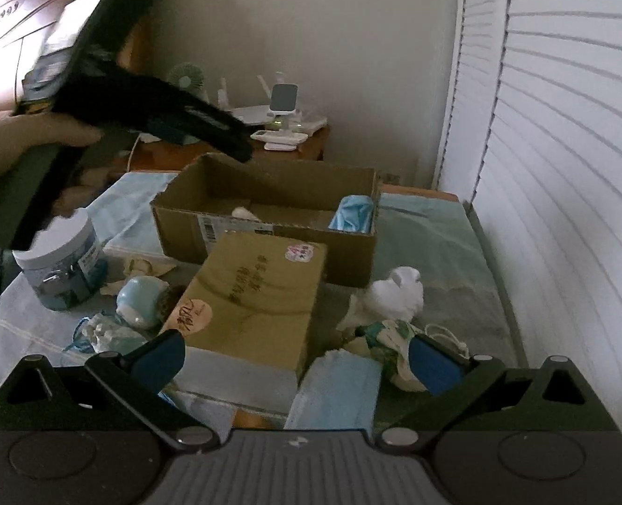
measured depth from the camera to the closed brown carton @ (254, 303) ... 23.2 cm.
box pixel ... (263, 233)
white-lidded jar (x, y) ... (60, 261)
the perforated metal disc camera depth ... Perforated metal disc not visible.
